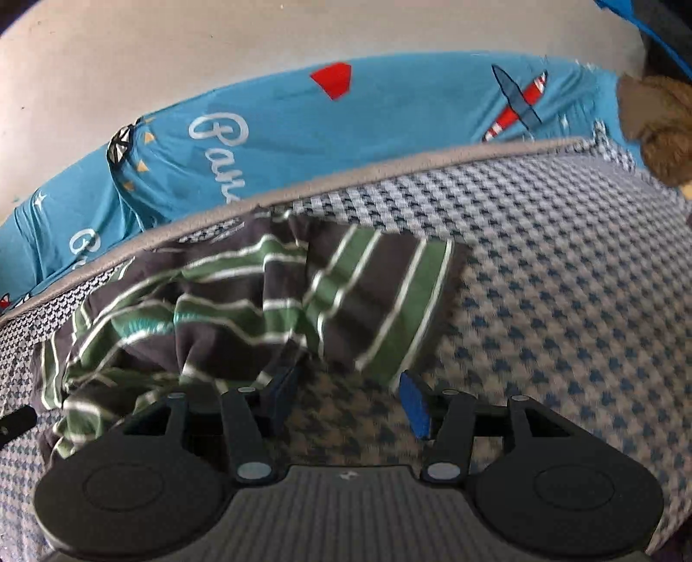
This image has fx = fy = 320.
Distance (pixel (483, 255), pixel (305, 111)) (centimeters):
30.0
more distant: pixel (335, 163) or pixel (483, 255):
pixel (335, 163)
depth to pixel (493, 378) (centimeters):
21.5
